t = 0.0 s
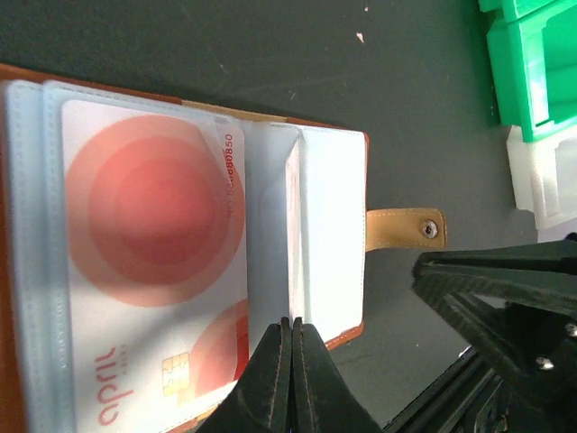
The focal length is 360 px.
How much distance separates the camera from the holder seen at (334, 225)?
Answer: 0.149m
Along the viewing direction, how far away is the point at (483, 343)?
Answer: 0.161m
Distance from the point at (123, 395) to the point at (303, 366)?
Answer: 0.056m
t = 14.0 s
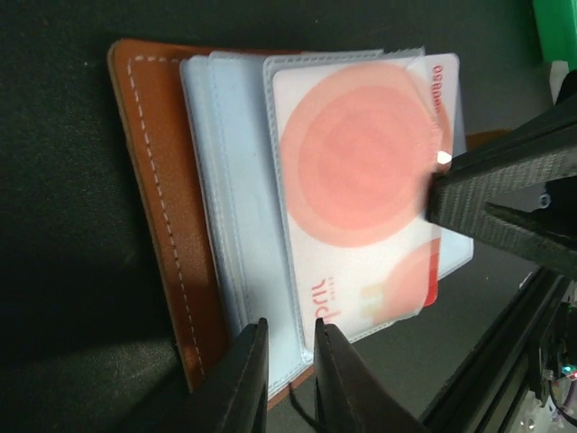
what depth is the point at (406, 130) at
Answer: 0.102m
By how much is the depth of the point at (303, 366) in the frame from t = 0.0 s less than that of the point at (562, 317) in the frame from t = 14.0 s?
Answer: 0.308m
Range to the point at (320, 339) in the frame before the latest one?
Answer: 0.079m
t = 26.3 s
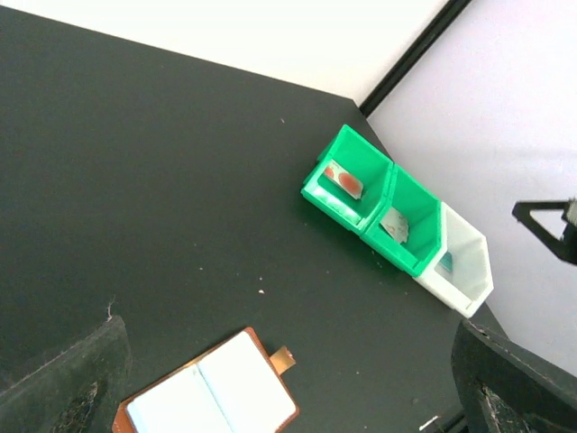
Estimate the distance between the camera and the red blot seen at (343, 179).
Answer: 0.666m
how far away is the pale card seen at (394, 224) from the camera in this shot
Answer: 0.671m
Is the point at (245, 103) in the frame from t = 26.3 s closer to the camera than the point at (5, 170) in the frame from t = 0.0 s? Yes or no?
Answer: No
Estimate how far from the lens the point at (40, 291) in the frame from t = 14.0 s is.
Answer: 0.071m
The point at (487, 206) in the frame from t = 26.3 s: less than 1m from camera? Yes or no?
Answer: Yes
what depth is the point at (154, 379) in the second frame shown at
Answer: 0.087m
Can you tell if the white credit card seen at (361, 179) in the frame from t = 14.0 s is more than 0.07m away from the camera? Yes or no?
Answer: Yes
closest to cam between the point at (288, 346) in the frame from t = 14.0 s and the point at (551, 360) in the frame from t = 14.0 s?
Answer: The point at (288, 346) in the frame from t = 14.0 s
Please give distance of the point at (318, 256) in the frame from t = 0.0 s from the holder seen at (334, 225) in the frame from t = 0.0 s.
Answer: 0.015m
